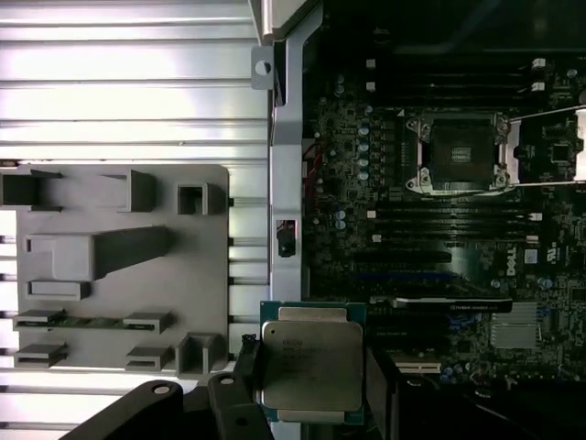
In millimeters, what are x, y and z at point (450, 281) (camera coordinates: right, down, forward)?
(140, 48, 318)

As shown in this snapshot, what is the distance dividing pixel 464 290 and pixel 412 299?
50mm

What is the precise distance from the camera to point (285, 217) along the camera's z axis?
0.639 ft

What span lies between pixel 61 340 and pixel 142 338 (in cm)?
8.6

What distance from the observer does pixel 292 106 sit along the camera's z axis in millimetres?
207

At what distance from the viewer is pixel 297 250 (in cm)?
19.6

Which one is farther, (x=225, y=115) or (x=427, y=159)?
(x=225, y=115)

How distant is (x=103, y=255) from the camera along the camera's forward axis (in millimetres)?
238

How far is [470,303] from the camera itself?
0.895 feet

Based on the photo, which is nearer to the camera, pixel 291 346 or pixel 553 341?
pixel 291 346

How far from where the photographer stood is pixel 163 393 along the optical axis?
9.8cm

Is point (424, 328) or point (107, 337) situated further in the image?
point (107, 337)

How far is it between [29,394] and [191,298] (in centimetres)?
21.0

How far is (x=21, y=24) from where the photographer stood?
365mm

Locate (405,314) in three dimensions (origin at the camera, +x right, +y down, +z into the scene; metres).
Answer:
(0.108, 0.083, 0.344)

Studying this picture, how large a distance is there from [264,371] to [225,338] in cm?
22.7

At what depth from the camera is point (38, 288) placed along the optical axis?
359mm

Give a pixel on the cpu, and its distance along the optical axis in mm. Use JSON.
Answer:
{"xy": [311, 368], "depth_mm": 150}
